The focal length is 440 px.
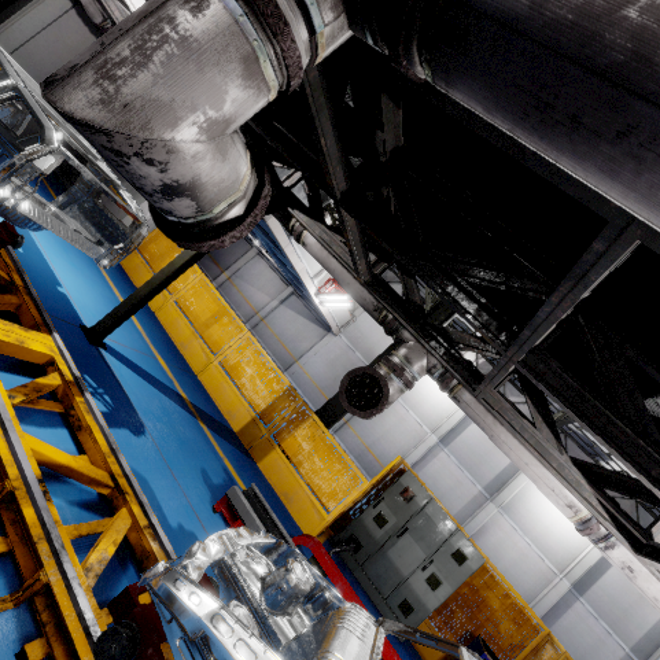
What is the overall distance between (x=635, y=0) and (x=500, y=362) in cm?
286

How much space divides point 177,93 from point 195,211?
522 millimetres

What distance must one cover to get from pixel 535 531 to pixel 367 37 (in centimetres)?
2504

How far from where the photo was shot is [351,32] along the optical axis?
5.32 ft

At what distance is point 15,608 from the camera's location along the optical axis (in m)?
2.70

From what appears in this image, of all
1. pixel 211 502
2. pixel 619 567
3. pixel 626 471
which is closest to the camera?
pixel 619 567

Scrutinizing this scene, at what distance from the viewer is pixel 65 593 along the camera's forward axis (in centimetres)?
278

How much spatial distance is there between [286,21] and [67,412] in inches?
168

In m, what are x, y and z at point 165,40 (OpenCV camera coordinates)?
(-0.52, -0.91, 1.28)

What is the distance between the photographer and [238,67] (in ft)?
4.52

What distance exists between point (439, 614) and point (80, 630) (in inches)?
341

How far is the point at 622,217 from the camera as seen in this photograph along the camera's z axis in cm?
145

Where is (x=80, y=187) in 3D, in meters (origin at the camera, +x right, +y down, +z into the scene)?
(-3.44, -1.97, 5.71)

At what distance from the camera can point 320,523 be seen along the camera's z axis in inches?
333

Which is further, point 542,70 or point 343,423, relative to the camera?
point 343,423

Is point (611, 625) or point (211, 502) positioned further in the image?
point (611, 625)

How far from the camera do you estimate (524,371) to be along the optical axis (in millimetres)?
3274

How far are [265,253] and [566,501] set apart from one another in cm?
2345

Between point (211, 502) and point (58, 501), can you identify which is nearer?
point (58, 501)

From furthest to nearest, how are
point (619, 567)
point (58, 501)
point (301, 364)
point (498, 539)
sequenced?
point (301, 364) > point (498, 539) > point (619, 567) > point (58, 501)

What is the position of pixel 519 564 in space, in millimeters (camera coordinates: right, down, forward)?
(8700, 10742, 21967)

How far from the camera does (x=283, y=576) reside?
3.68 meters

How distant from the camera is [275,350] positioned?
27.2 m
